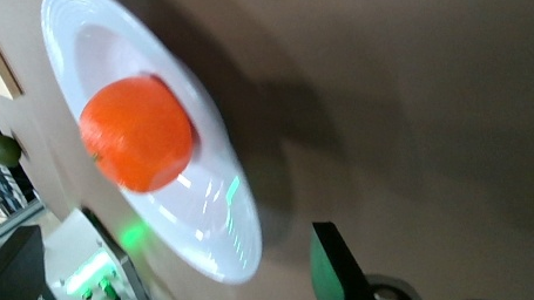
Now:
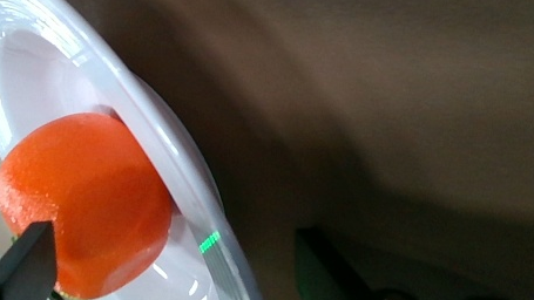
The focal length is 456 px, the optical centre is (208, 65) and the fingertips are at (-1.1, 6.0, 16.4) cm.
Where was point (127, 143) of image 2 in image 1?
[165, 95]
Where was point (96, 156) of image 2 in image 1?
[145, 103]
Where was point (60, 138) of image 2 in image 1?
[121, 92]
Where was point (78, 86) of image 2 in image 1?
[125, 57]
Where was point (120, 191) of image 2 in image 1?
[161, 125]
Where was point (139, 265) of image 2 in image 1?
[171, 169]
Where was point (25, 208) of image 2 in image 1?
[102, 135]
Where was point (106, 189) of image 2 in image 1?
[152, 123]
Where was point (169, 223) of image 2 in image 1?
[192, 148]
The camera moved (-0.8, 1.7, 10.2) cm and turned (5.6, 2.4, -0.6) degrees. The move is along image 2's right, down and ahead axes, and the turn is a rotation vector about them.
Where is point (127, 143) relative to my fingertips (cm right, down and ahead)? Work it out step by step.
In image 1: (165, 95)
Lens distortion: small, but the point shifts too little to triangulate reliably
Depth by eye ≈ 17.5 cm
Right of the camera = (x − centre x) × depth / focal length = (127 − 208) × 17.5 / 456 = -3.1 cm
Down from the camera = (y − centre y) × depth / focal length = (143 − 65) × 17.5 / 456 = 3.0 cm
From the fingertips = (right, down, depth) − fingertips = (-3.1, 3.0, 17.5) − (-1.1, 6.0, 16.4) = (-2.0, -3.0, 1.1) cm
Is that point where the fingertips would close? no
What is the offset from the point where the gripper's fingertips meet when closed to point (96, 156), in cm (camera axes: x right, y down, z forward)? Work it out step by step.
In image 1: (145, 103)
Lens distortion: small
Without the rotation = (145, 103) rotated by (-5.6, -2.4, 0.6) degrees = (124, 148)
Shift in x = 124 − 96 = 28 px
Pixels from centre = 124 − 208 = -84 px
Depth = (focal length × move right − pixels from centre × move ahead) / shift = (456 × (-0.8) − (-84) × 10.2) / 28 = (-364.8 − (-856.8)) / 28 = 492 / 28 = 17.6 cm
Right of the camera = (x − centre x) × depth / focal length = (96 − 208) × 17.6 / 456 = -4.3 cm
Down from the camera = (y − centre y) × depth / focal length = (156 − 65) × 17.6 / 456 = 3.5 cm
From the fingertips = (right, down, depth) − fingertips = (-4.3, 3.5, 17.6) − (-1.1, 6.0, 16.4) = (-3.2, -2.5, 1.2) cm
Is that point where the fingertips would close? no
